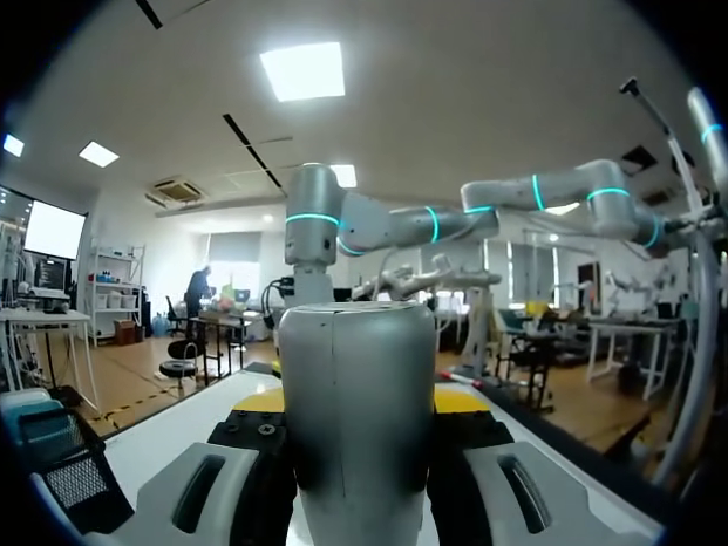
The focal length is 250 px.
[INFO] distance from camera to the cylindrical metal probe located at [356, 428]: 0.2 ft
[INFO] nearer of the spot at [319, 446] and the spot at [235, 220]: The spot at [319, 446]
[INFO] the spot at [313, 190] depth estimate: 1.4 ft
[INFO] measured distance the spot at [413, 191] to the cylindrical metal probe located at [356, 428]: 12.6 ft
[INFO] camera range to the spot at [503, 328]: 7.2 ft
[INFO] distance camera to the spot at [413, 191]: 11.9 ft
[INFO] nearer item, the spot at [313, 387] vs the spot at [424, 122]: The spot at [313, 387]
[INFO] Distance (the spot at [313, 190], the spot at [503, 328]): 8.0 ft
